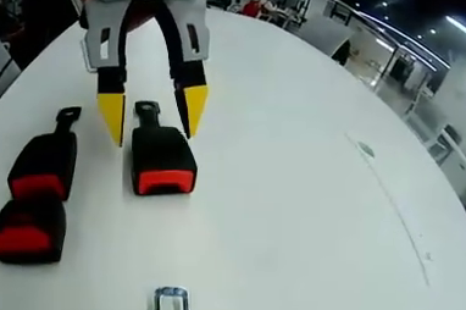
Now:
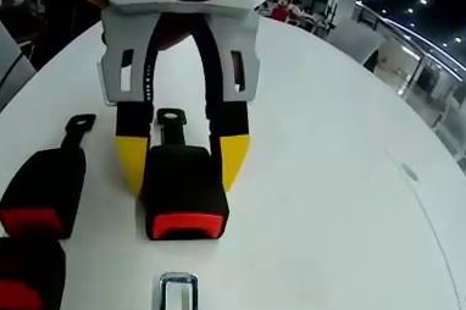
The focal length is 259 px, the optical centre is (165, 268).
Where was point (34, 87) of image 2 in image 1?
[22, 84]
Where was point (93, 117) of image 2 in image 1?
[79, 109]
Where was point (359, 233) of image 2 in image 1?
[315, 195]
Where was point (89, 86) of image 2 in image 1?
[73, 82]
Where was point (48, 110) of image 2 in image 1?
[38, 104]
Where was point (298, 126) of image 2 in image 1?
[260, 110]
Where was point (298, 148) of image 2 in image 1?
[259, 128]
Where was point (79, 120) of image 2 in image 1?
[67, 112]
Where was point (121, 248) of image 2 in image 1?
[110, 207]
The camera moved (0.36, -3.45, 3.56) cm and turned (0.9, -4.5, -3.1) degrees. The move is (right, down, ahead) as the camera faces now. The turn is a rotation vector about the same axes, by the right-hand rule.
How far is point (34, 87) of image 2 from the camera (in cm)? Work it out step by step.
In image 1: (22, 84)
Lens distortion: too large to triangulate
Depth ≈ 28.3 cm
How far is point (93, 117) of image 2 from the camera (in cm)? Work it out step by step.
In image 1: (79, 109)
Lens distortion: too large to triangulate
Depth ≈ 22.4 cm
